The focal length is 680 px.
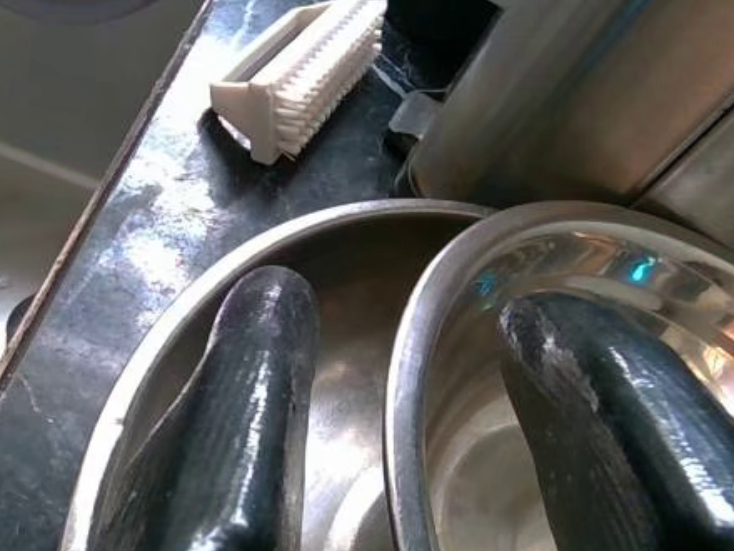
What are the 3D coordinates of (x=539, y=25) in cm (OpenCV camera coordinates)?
(4.2, -6.2, 16.9)

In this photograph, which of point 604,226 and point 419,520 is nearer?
point 419,520

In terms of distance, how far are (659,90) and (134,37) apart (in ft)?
0.969

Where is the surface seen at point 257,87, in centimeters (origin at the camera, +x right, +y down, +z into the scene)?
(-3.1, -5.3, 18.5)

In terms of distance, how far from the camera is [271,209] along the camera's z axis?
185 millimetres

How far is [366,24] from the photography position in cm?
22.5

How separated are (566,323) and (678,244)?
0.098 meters

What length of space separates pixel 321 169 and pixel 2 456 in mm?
118

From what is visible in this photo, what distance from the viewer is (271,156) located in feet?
0.619

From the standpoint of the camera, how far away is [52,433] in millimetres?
127

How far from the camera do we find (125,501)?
0.191ft

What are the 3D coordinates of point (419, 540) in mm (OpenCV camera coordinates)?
(7, 33, 85)

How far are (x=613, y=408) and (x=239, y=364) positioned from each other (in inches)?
1.52

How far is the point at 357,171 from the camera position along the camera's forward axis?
206mm

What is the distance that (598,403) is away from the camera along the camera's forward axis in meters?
0.071

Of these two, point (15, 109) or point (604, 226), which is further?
point (15, 109)

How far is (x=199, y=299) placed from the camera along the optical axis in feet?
0.416

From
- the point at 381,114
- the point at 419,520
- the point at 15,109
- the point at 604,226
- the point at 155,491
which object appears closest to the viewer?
the point at 155,491

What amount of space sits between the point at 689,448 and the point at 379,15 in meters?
0.203

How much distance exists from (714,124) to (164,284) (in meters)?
0.135

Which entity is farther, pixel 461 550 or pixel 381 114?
pixel 381 114

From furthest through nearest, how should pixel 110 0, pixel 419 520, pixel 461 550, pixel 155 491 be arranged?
pixel 110 0 > pixel 461 550 > pixel 419 520 > pixel 155 491

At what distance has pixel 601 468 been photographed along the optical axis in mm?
68
